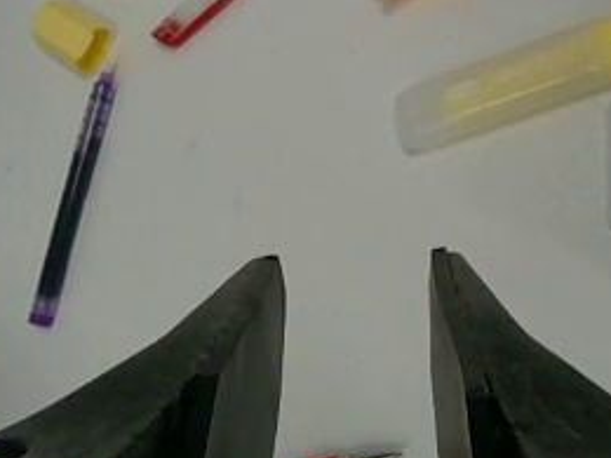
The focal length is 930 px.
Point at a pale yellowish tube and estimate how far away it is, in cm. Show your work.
Pixel: (583, 59)
Opposite edges: (528, 46), (550, 107)
Size in the image = √((550 − 528)² + (107 − 46)²) = 65 px
Real size ≈ 2.3 cm
Depth = focal length × real size / size in the image = 930 × 2.3 / 65 = 32.9 cm
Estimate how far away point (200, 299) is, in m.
0.37
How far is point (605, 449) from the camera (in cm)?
7.3
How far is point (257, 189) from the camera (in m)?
0.37
